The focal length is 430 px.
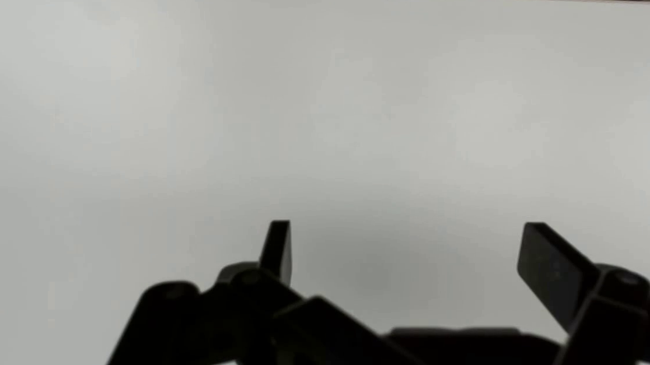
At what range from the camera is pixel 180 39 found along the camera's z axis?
0.434 m

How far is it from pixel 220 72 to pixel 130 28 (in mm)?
104

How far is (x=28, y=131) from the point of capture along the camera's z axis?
462 millimetres

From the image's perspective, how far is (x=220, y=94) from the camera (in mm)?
435

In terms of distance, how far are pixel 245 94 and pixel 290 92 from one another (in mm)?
46

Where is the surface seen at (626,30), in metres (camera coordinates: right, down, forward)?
(0.272, -0.137, 0.386)

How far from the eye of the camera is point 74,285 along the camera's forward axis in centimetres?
47.3

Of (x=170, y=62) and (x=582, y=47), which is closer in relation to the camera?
(x=582, y=47)

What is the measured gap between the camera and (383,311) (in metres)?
0.435

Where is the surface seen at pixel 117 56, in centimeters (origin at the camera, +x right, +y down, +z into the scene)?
(-21.3, -12.9, 44.3)

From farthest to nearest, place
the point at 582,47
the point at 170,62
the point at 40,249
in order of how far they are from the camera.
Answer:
the point at 40,249 → the point at 170,62 → the point at 582,47

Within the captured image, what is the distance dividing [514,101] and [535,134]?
3.7 centimetres

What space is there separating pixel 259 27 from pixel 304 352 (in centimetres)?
38.9

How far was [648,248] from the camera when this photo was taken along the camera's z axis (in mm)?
399

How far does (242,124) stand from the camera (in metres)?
0.435

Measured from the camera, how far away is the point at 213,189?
44.5 cm

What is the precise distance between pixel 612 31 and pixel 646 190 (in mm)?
149

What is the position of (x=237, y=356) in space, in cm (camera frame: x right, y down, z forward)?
(-2.4, 4.8, 11.7)

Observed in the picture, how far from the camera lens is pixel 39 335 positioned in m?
0.483

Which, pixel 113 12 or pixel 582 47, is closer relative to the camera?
pixel 582 47

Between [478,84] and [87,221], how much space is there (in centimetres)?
42.8

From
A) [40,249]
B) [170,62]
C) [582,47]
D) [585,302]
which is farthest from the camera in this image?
[40,249]

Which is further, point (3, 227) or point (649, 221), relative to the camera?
point (3, 227)
